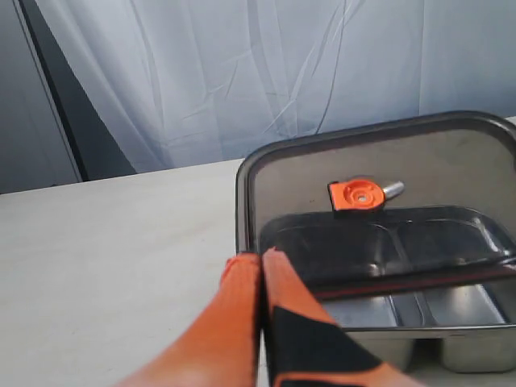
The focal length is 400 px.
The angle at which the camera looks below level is 29 degrees.
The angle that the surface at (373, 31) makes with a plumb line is 1 degree.
